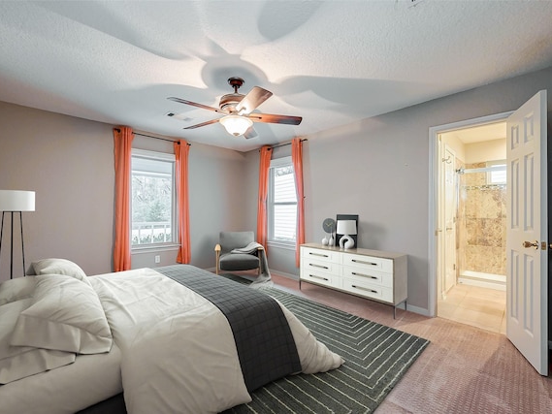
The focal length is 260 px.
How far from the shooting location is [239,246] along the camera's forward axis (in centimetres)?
476

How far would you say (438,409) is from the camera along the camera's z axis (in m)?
1.64

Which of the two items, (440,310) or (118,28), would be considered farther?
(440,310)

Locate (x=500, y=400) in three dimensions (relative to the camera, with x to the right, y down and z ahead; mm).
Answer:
(1460, 1267, 1718)

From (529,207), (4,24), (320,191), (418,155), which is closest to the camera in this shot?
(4,24)

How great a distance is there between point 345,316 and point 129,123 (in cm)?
399

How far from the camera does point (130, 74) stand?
2.41m

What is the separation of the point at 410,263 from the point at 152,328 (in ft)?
9.73

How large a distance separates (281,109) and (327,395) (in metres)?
2.92

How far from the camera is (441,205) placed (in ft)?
11.6

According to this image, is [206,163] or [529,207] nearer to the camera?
[529,207]

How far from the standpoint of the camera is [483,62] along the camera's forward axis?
2.28 m

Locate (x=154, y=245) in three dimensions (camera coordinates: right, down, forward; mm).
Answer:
(-2053, 655, 4315)

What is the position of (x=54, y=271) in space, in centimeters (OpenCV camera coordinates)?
(-165, 49, 189)

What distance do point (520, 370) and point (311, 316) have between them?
1751 millimetres

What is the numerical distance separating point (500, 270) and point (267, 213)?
410 centimetres

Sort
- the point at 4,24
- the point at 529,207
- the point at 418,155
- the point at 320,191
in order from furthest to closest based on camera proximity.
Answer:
the point at 320,191 → the point at 418,155 → the point at 529,207 → the point at 4,24

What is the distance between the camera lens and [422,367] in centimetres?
206

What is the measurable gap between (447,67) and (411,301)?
2.57 metres

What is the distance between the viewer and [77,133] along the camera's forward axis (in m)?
3.54

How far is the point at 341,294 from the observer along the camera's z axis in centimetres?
379

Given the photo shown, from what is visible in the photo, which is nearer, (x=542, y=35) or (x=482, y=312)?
(x=542, y=35)

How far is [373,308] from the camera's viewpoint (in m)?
3.25
